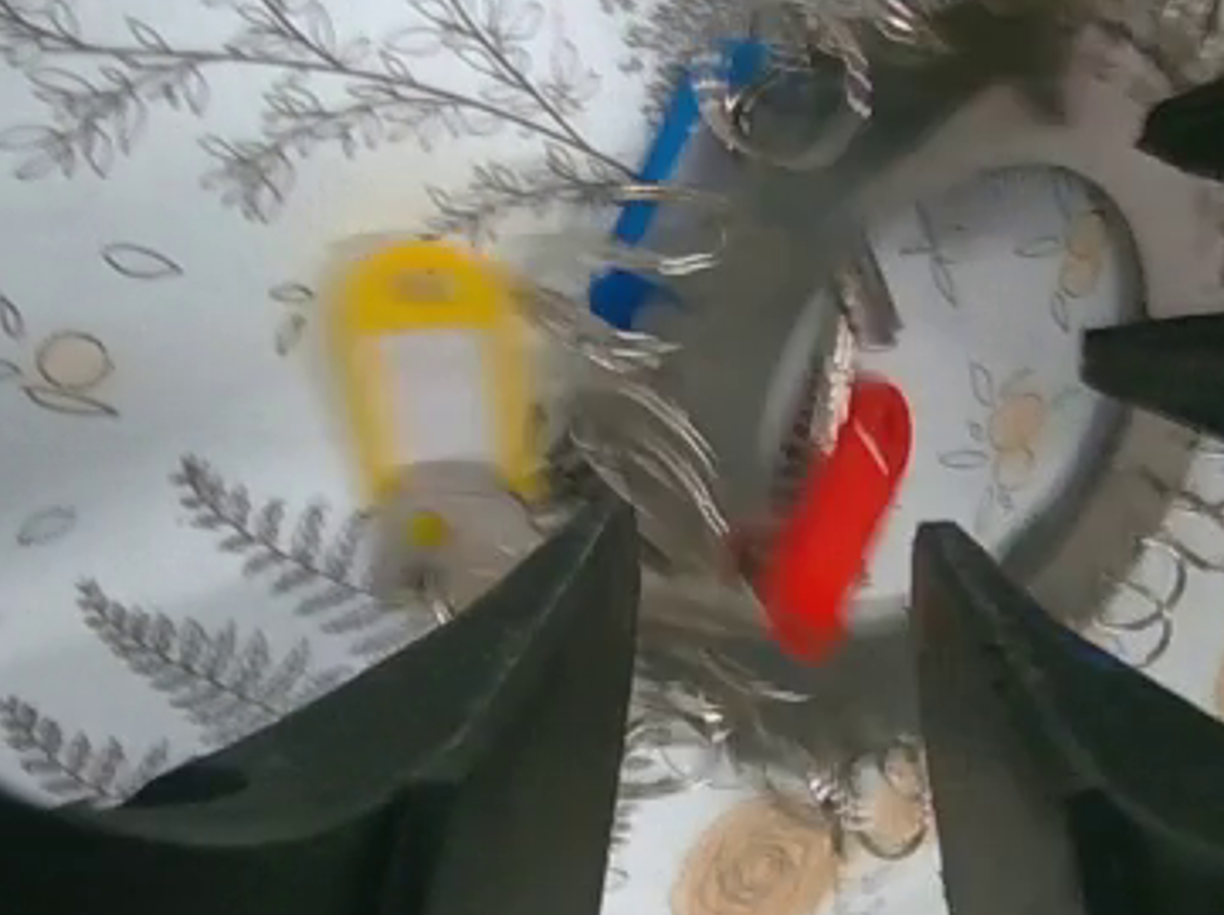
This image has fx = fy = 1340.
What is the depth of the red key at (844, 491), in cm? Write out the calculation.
Physical span ≈ 4.9 cm
Edges: (784, 648), (887, 383)
Span in pixels = sqrt((887 - 784)^2 + (648 - 383)^2) = 284 px
Depth = focal length * physical span / span in pixels = 1340 * 4.9 / 284 = 23.1 cm
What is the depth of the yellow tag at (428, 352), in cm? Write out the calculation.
Physical span ≈ 3.1 cm
Edges: (413, 241), (443, 456)
Span in pixels = sqrt((443 - 413)^2 + (456 - 241)^2) = 217 px
Depth = focal length * physical span / span in pixels = 1340 * 3.1 / 217 = 19.1 cm
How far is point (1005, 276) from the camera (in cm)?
23.2
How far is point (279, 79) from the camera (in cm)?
15.7
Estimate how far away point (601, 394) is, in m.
0.20
